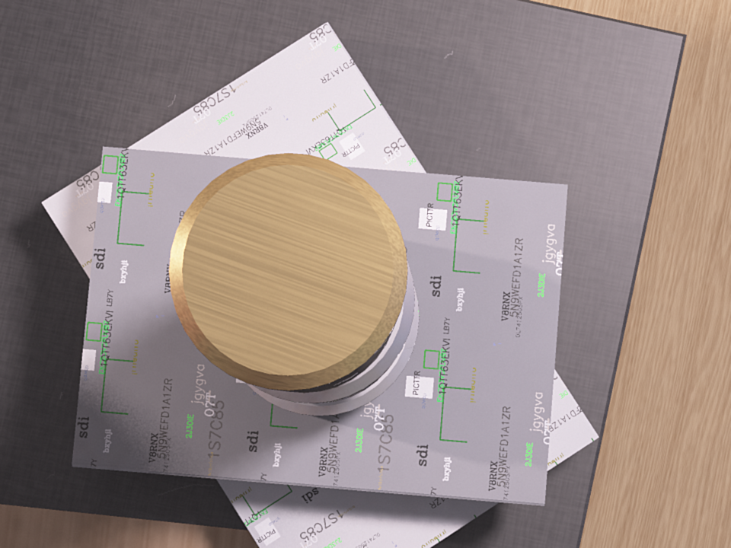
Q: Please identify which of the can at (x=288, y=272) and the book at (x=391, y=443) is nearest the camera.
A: can
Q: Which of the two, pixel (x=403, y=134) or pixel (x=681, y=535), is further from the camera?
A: pixel (x=681, y=535)
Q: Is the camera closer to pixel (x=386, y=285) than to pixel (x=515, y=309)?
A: yes
